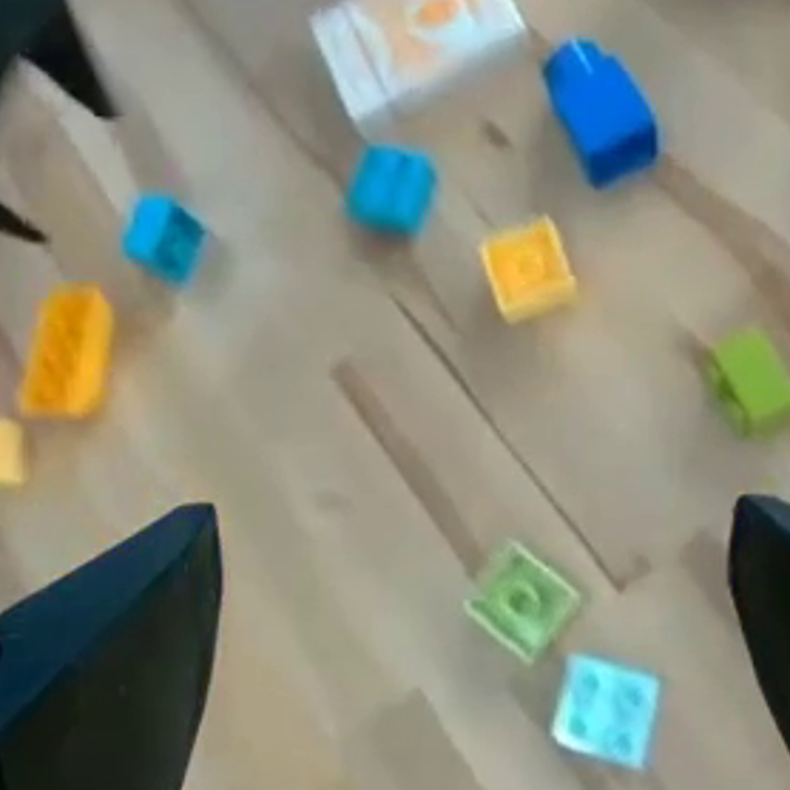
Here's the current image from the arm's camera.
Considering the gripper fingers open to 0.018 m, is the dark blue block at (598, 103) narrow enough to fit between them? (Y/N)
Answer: N
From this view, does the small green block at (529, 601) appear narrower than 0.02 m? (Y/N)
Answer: N
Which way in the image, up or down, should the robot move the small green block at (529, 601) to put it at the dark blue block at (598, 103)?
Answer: up
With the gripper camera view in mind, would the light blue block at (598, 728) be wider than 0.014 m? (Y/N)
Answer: Y
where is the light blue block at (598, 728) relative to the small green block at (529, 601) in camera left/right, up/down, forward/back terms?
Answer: right: 0.022 m, down: 0.041 m, back: 0.021 m
